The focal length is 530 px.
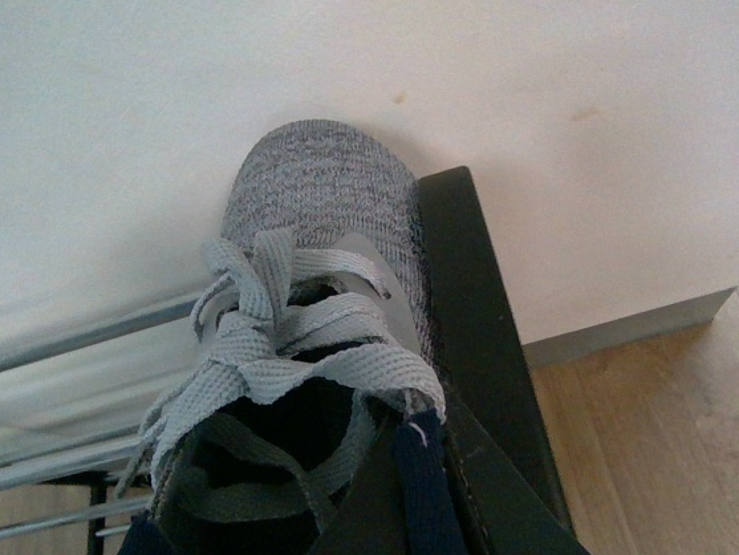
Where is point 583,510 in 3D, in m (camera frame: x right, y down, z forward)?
(0.245, 0.268, 0.594)

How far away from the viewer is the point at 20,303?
0.296 meters

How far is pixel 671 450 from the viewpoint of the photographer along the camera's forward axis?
592mm

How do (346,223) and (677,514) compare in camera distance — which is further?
(677,514)

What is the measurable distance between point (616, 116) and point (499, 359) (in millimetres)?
176

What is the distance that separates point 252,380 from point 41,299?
0.264m

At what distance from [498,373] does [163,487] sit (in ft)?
0.244

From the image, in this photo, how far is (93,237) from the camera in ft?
0.848

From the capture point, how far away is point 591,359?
65.9cm

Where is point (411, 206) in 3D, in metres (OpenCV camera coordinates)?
(0.014, -0.023, 0.168)

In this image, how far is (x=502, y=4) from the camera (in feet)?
0.612

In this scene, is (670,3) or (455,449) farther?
(670,3)

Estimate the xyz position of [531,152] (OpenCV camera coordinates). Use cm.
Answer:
(7.9, -6.1, 25.6)

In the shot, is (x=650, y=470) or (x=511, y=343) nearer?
(x=511, y=343)

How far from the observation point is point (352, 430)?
0.332ft

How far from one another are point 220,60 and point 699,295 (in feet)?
1.729

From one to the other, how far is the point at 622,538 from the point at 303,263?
0.619 metres

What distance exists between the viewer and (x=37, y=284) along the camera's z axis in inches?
11.18

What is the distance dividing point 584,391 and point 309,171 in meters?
0.577

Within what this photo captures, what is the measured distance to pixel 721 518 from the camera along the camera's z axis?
0.553 metres

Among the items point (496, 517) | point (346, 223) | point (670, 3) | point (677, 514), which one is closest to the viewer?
point (496, 517)

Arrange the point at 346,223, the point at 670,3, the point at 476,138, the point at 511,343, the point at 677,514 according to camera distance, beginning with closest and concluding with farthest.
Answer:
the point at 511,343
the point at 346,223
the point at 670,3
the point at 476,138
the point at 677,514

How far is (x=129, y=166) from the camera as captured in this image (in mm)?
224
